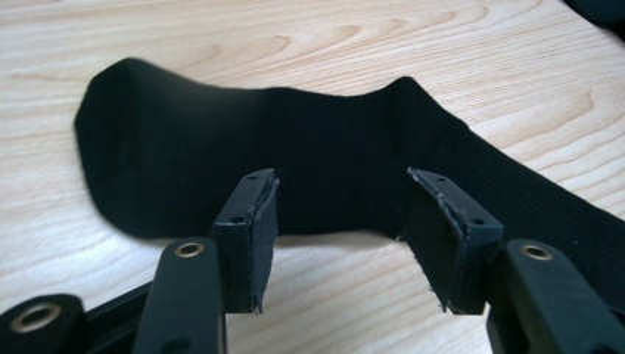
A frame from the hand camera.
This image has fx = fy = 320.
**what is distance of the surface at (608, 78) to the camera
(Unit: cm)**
Around 22.7 centimetres

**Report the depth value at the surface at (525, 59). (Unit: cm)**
Around 22.4 centimetres

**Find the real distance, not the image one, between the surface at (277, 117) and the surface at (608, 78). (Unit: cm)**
Around 24.1 centimetres

